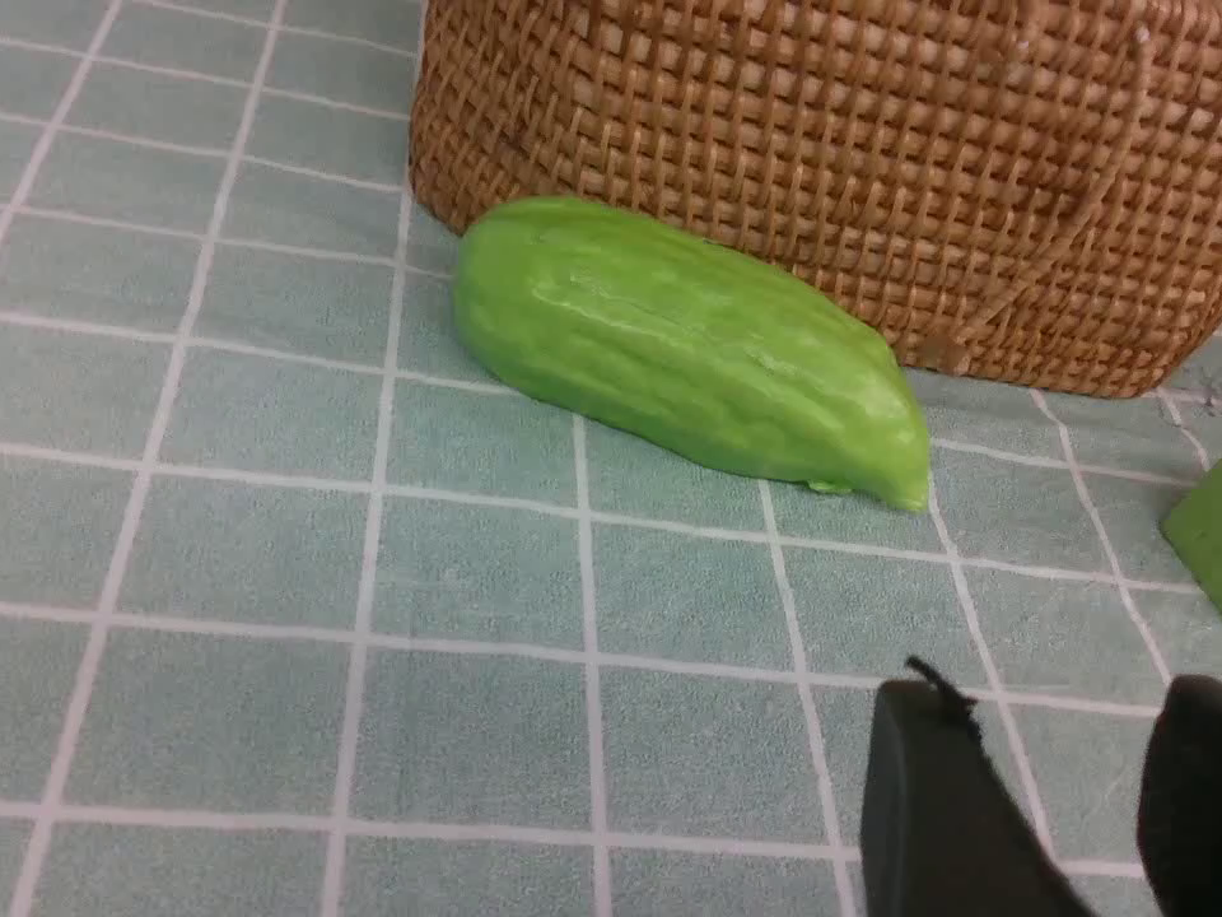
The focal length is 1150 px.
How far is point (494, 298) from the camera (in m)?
0.282
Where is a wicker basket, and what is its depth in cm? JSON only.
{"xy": [868, 167], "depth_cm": 27.9}
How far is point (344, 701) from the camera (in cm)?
23.2
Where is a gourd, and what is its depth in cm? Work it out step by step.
Location: (685, 344)
Edges: (458, 257), (928, 440)
Size in pixels = √((928 - 458)² + (440 - 257)²) = 504 px
Actual size ≈ 12.7 cm
Depth = focal length · actual size / size in pixels = 1150 · 12.7 / 504 = 29.0 cm
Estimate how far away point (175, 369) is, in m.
0.284
